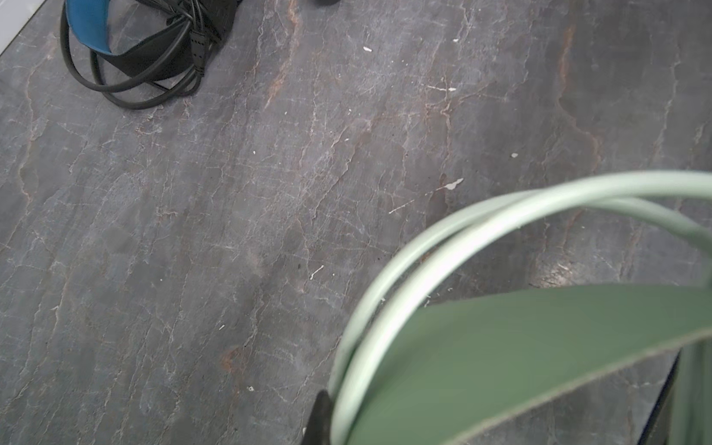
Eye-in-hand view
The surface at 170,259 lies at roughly 9.9 inches from the camera.
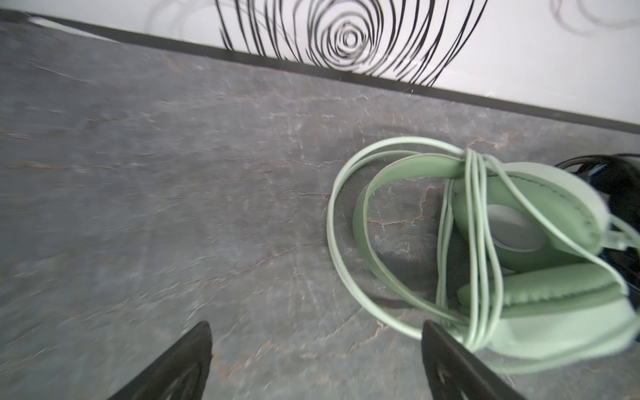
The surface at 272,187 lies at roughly 9.0 inches from the camera.
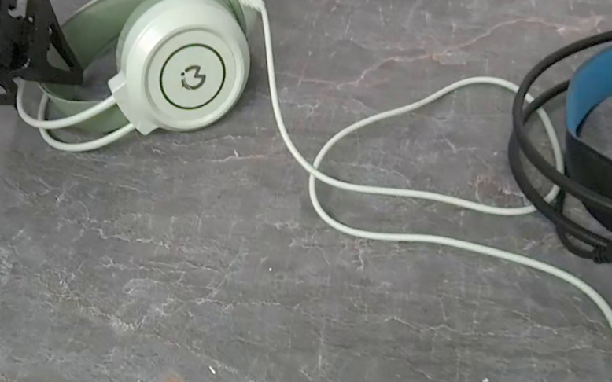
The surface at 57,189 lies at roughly 16.4 inches from the camera.
